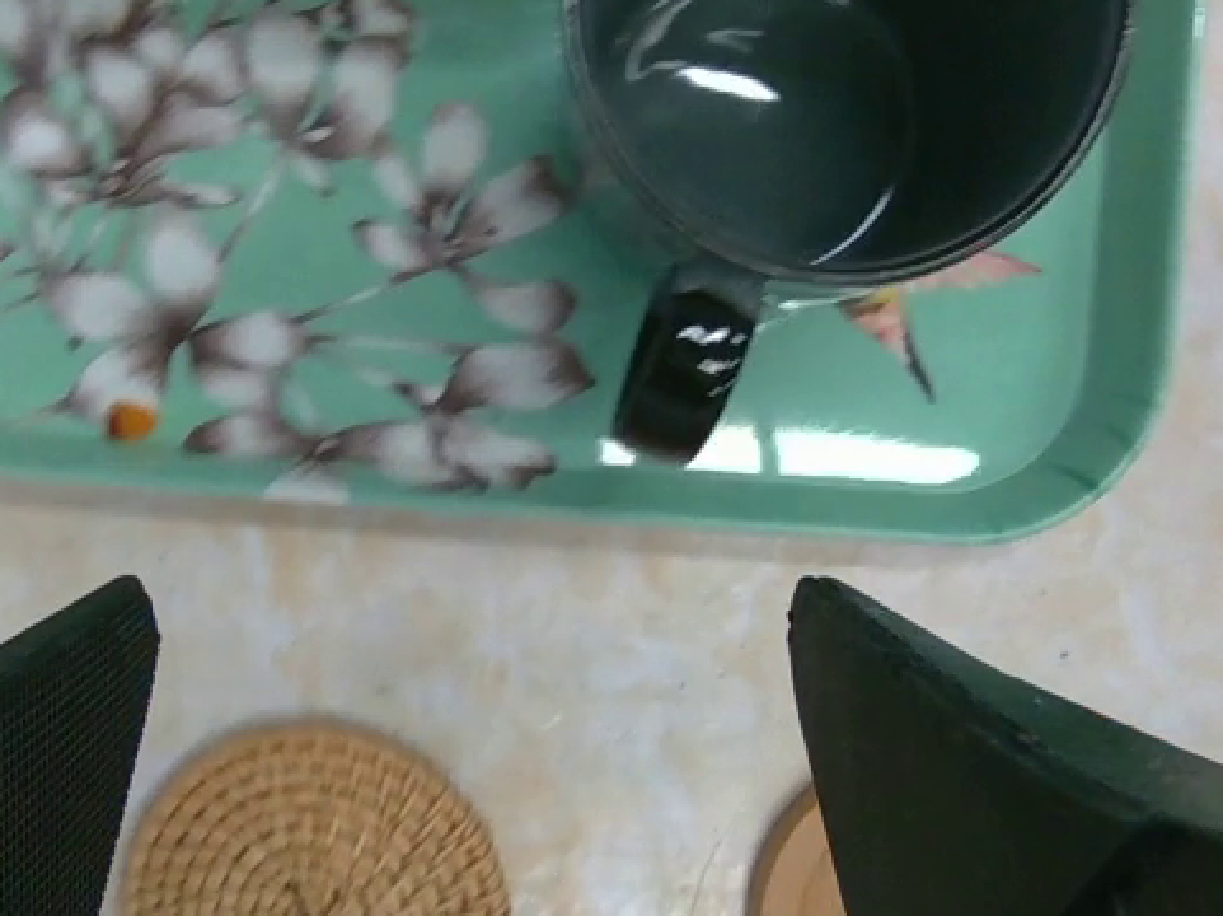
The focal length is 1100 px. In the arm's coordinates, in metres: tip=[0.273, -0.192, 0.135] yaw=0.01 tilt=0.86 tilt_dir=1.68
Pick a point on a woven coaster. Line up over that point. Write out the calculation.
Woven coaster: at (319, 891)
Going straight down, the gripper lands at: (527, 535)
Gap right in the image ~ -0.051 m
Gap up in the image ~ -0.088 m
Image right, in the arm's axes = (cos(yaw), sin(yaw)) = (cos(0.01), sin(0.01)) = (1.000, 0.010)
Image up, in the arm's axes = (-sin(yaw), cos(yaw)) = (-0.010, 1.000)
Move = gap right * image right + gap up * image up = -0.051 * (1.000, 0.010) + (-0.088) * (-0.010, 1.000) = (-0.050, -0.089) m
Target = tip + move = (0.273, -0.192) + (-0.050, -0.089) = (0.223, -0.281) m
Distance to move = sqrt((-0.050)**2 + (-0.089)**2) = 0.102 m
Already lined up (within 0.02 m)? 0.102 >= 0.02, so no
